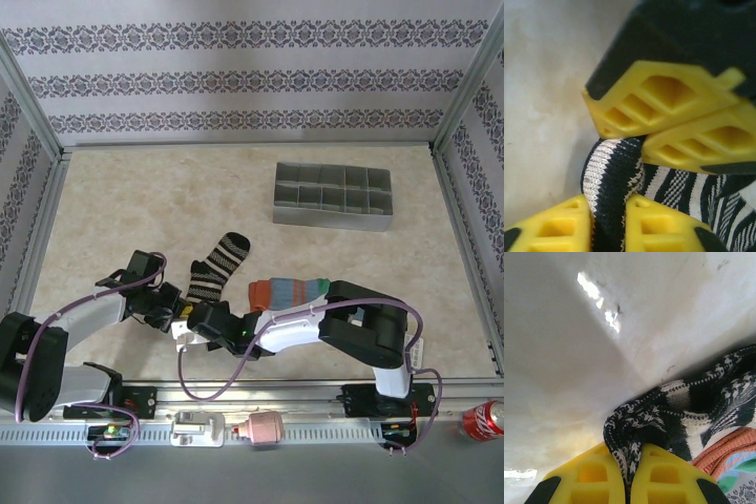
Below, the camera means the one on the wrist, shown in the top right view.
Query: Is the black sock at (610, 177) positioned less than 2 in from the arm's fingertips?
A: Yes
B: No
Result: A: Yes
